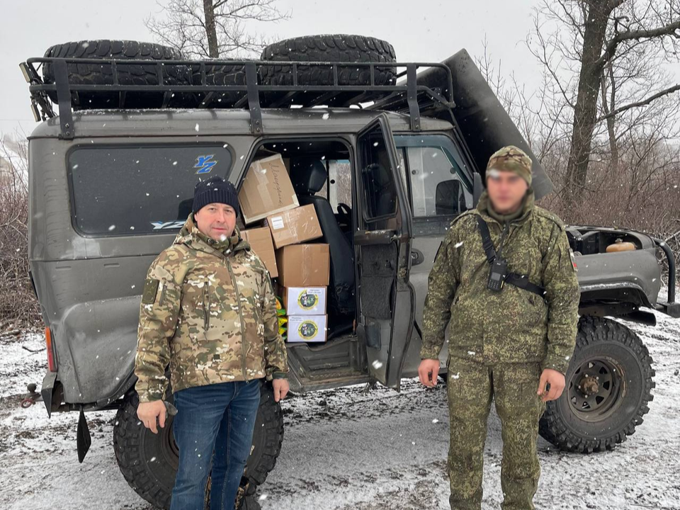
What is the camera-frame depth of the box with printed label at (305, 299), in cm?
346.9
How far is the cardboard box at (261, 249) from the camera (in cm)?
338.1
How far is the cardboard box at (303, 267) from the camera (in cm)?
347.7
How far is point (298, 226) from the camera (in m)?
3.473
